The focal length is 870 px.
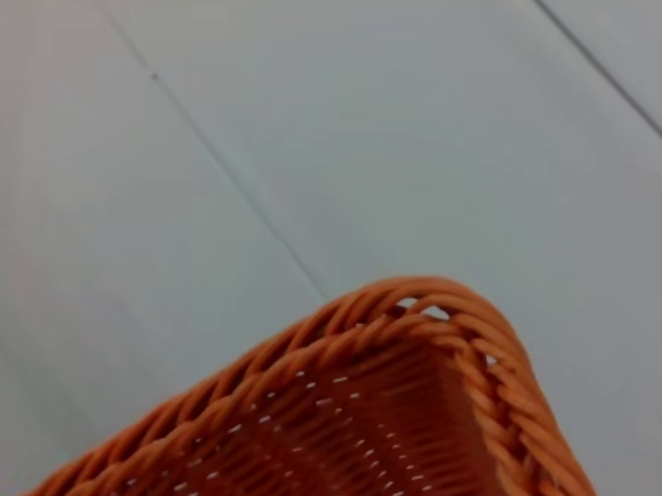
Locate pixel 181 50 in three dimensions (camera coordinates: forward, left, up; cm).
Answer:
(67.7, 11.3, 15.0)

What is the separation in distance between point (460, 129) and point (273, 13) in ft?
0.565

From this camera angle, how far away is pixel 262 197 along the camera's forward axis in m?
0.638

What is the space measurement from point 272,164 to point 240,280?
89 millimetres

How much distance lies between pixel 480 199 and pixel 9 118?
1.412 ft

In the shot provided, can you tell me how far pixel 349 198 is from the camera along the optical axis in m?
0.603

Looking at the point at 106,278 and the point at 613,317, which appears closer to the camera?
the point at 613,317

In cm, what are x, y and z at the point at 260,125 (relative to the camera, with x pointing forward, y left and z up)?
(64.0, 5.1, 9.0)

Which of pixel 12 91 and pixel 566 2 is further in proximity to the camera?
pixel 12 91

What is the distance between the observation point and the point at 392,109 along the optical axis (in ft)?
1.935

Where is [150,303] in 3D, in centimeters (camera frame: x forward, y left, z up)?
(68.6, 14.0, -4.3)

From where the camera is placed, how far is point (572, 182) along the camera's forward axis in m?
0.528

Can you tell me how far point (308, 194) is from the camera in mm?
619

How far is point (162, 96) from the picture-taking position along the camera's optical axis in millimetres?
685

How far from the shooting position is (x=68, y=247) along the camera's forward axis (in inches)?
28.67

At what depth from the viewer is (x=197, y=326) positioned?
2.174 feet

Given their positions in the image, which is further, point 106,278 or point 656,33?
point 106,278

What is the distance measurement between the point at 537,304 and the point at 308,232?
174 mm

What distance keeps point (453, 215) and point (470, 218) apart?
0.012 meters

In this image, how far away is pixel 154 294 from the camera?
0.684 m

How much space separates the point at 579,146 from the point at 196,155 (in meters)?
0.290
